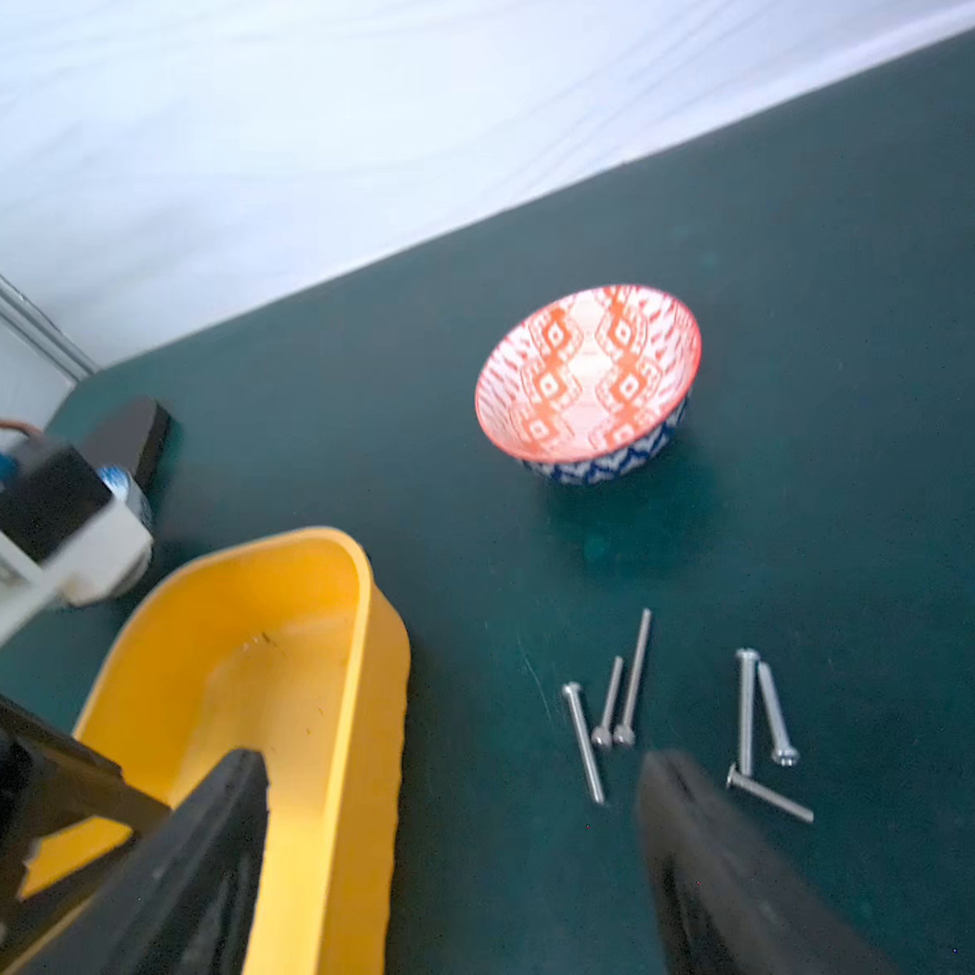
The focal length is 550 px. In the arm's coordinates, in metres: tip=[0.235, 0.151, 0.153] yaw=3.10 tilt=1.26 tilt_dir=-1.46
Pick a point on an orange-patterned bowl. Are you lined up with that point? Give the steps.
Orange-patterned bowl: at (586, 380)
Going straight down, the gripper lands at: (615, 917)
Gap right in the image ~ 0.036 m, after correcting for the viewing angle (in raw pixels, the point is left of the landing spot)
Gap up in the image ~ 0.244 m
Image right, in the arm's axes = (cos(yaw), sin(yaw)) = (cos(3.10), sin(3.10)) = (-0.999, 0.042)
Image up, in the arm's axes = (-sin(yaw), cos(yaw)) = (-0.042, -0.999)
Move = gap right * image right + gap up * image up = 0.036 * (-0.999, 0.042) + 0.244 * (-0.042, -0.999) = (-0.046, -0.242) m
Target = tip + move = (0.235, 0.151) + (-0.046, -0.242) = (0.189, -0.091) m
Length of the move = sqrt((-0.046)**2 + (-0.242)**2) = 0.246 m
Lined up (within 0.02 m)? 0.246 >= 0.02, so no
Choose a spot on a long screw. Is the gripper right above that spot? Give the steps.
Long screw: at (745, 654)
Going straight down, the gripper lands at: (615, 917)
Gap right in the image ~ 0.068 m
Gap up in the image ~ 0.077 m
Image right, in the arm's axes = (cos(yaw), sin(yaw)) = (cos(3.10), sin(3.10)) = (-0.999, 0.042)
Image up, in the arm's axes = (-sin(yaw), cos(yaw)) = (-0.042, -0.999)
Move = gap right * image right + gap up * image up = 0.068 * (-0.999, 0.042) + 0.077 * (-0.042, -0.999) = (-0.071, -0.074) m
Target = tip + move = (0.235, 0.151) + (-0.071, -0.074) = (0.164, 0.077) m
Length of the move = sqrt((-0.071)**2 + (-0.074)**2) = 0.103 m
Lined up (within 0.02 m)? 0.103 >= 0.02, so no
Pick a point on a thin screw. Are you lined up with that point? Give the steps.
Thin screw: at (783, 754)
Going straight down, the gripper lands at: (615, 917)
Gap right in the image ~ 0.068 m
Gap up in the image ~ 0.041 m
Image right, in the arm's axes = (cos(yaw), sin(yaw)) = (cos(3.10), sin(3.10)) = (-0.999, 0.042)
Image up, in the arm's axes = (-sin(yaw), cos(yaw)) = (-0.042, -0.999)
Move = gap right * image right + gap up * image up = 0.068 * (-0.999, 0.042) + 0.041 * (-0.042, -0.999) = (-0.070, -0.038) m
Target = tip + move = (0.235, 0.151) + (-0.070, -0.038) = (0.165, 0.113) m
Length of the move = sqrt((-0.070)**2 + (-0.038)**2) = 0.080 m
Lined up (within 0.02 m)? 0.080 >= 0.02, so no
